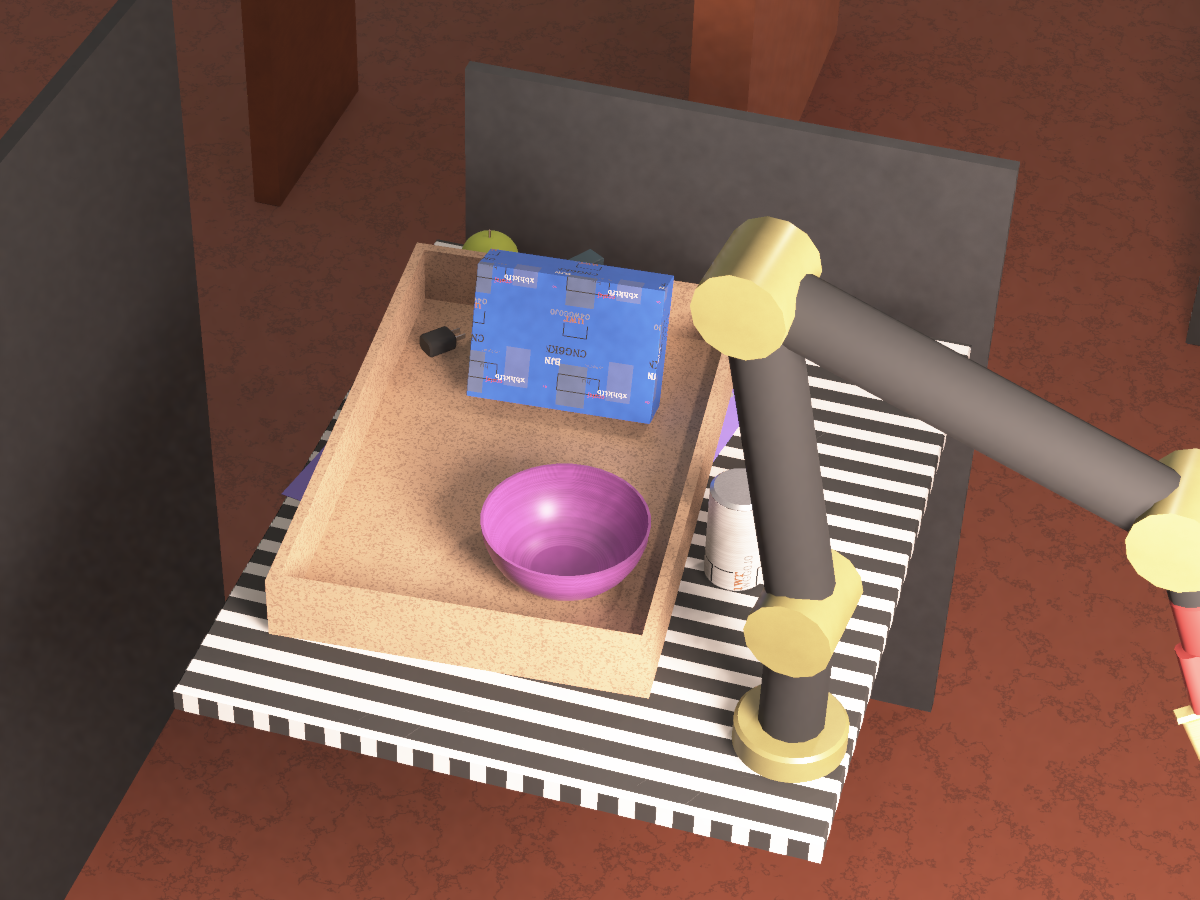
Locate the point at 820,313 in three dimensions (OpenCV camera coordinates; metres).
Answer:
(0.189, -0.117, 2.242)

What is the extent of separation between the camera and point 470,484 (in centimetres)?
288.1

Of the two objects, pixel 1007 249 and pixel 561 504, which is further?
pixel 1007 249

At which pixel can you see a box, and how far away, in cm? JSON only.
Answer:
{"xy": [569, 335], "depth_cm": 291.6}

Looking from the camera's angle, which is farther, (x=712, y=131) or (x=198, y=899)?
(x=198, y=899)

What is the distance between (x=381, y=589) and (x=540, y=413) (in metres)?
0.337

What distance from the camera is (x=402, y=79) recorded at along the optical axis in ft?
16.131

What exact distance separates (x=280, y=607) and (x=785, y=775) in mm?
544

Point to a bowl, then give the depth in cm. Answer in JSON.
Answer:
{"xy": [565, 530], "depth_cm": 281.3}

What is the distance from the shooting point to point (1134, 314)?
442.6cm

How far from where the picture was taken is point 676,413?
9.792 ft

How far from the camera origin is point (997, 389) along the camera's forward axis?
2259 millimetres

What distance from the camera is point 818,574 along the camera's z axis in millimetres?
2423

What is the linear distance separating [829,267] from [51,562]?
1.021m

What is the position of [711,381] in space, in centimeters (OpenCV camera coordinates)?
(12.9, -7.9, 303.1)

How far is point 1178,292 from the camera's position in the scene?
176.27 inches

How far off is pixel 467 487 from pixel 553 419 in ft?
0.498

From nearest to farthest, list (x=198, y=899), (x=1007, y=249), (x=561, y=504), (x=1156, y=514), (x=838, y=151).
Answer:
(x=1156, y=514), (x=561, y=504), (x=838, y=151), (x=198, y=899), (x=1007, y=249)

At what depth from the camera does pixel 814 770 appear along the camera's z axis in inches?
100.45
